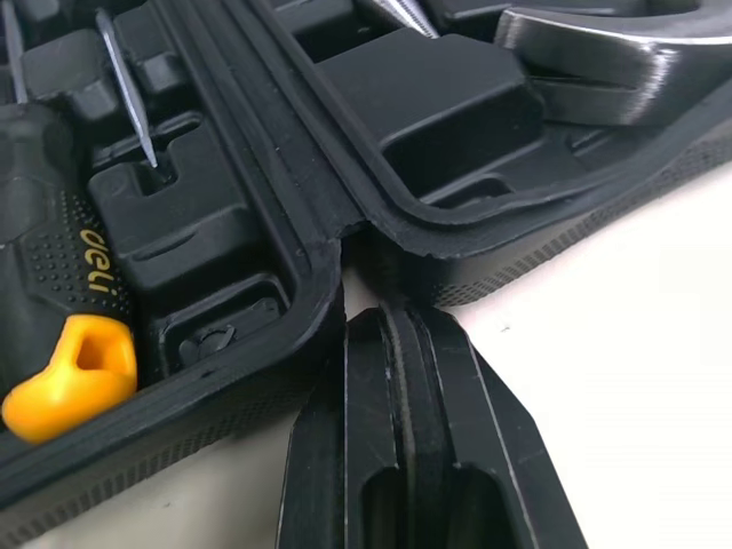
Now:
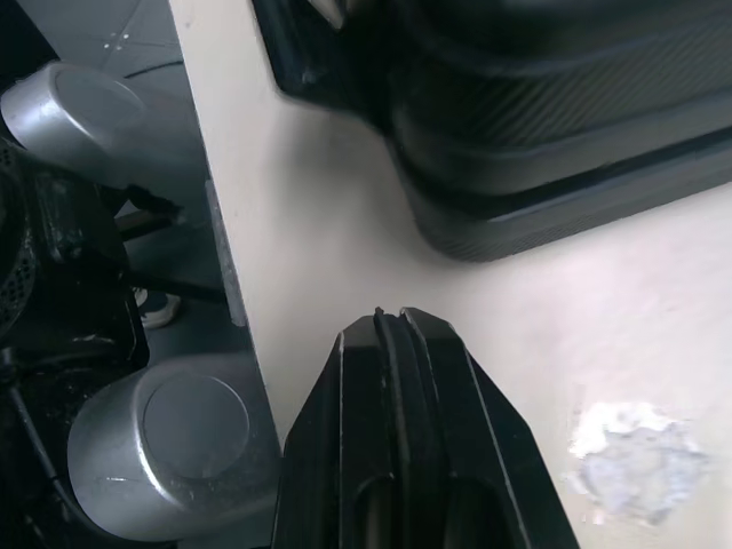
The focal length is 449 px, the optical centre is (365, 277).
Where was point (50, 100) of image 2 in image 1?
out of view
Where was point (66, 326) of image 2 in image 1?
out of view
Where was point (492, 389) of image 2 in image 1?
on the gripper
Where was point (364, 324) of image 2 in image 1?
on the gripper
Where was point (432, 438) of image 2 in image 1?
on the gripper
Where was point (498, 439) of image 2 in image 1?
on the gripper
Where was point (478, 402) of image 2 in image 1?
on the gripper
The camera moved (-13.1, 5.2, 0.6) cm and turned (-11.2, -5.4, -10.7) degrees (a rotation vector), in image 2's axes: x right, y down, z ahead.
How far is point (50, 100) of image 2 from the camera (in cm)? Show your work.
Match in image 1: out of view, so can't triangulate
Depth ≈ 29.9 cm
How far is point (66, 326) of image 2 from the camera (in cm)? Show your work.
Match in image 1: out of view, so can't triangulate
Depth ≈ 24.1 cm
